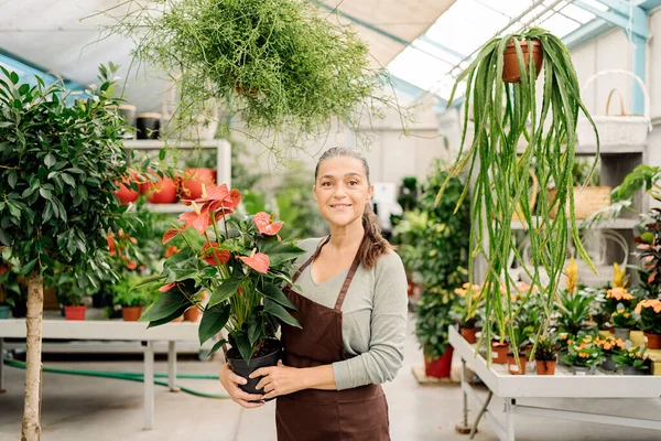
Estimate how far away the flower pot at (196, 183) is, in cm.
416.8
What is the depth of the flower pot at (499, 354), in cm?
325.8
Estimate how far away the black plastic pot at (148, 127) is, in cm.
418.0
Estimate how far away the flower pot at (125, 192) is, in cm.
406.2
